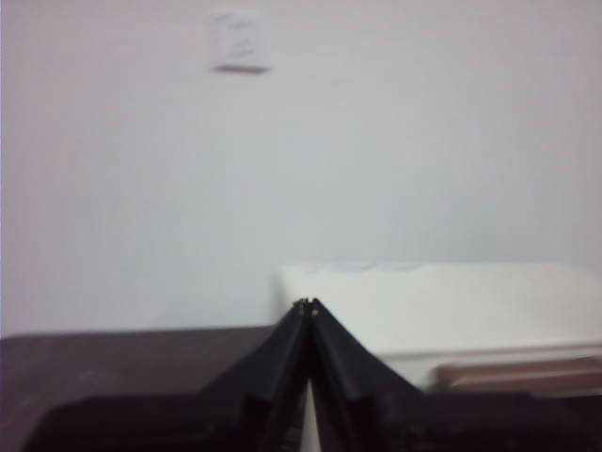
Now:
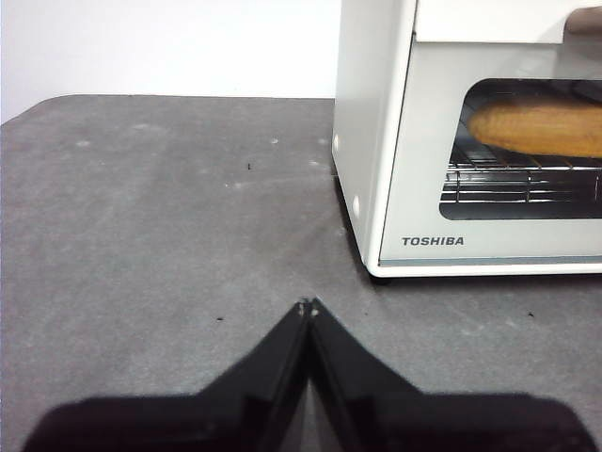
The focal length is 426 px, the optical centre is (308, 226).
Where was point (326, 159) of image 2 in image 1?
hidden
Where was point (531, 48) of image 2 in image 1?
hidden
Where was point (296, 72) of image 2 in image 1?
[237, 308]
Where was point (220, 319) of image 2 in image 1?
out of view
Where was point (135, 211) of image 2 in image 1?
out of view
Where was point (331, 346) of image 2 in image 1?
on the gripper
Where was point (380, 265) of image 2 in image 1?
out of view
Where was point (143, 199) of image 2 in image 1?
out of view
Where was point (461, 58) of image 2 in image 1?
hidden
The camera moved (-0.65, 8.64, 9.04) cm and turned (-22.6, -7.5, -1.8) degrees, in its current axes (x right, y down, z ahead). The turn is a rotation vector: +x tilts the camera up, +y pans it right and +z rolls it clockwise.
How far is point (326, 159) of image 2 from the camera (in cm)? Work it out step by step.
Match in image 1: hidden, so can't triangulate
Depth: about 50.9 cm
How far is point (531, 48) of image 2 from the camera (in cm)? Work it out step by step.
Match in image 1: hidden, so can't triangulate
Depth: about 21.4 cm
